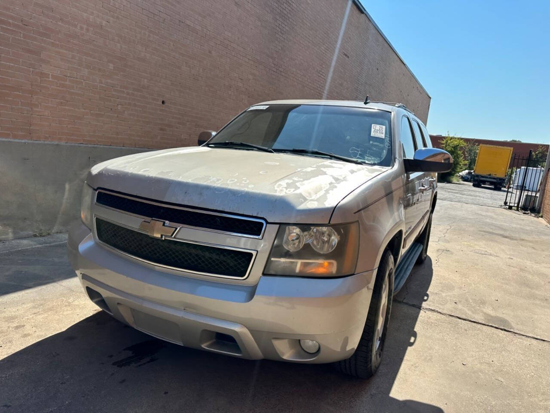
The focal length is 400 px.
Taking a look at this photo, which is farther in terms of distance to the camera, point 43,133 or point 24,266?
point 43,133

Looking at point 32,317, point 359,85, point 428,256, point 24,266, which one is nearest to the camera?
point 32,317

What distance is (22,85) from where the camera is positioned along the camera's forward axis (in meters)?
4.79

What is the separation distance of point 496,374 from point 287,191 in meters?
2.18

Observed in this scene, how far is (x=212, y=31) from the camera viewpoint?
7.71 metres

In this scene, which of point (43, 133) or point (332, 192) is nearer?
point (332, 192)

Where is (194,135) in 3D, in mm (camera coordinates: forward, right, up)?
(7727, -1554, 1379)

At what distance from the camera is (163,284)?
2.04 meters

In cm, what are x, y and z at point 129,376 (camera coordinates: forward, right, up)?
(238, -87, -101)

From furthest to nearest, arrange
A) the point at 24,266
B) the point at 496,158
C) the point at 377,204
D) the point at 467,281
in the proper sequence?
the point at 496,158, the point at 467,281, the point at 24,266, the point at 377,204

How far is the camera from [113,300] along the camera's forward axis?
87.8 inches

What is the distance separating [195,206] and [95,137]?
4500 millimetres

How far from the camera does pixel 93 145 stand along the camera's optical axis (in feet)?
18.9

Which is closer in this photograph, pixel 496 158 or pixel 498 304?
pixel 498 304

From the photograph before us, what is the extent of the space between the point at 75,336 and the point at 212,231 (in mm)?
1570

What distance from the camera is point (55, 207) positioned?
5.30 metres

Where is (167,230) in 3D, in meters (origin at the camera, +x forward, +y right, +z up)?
(2.06, -0.55, -0.12)

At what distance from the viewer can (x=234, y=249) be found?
1945 mm

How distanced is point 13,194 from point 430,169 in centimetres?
468

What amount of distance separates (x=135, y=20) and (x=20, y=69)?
2.04 metres

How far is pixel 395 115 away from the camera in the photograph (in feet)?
11.7

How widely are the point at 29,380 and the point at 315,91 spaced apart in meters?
11.8

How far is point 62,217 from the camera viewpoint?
542 centimetres
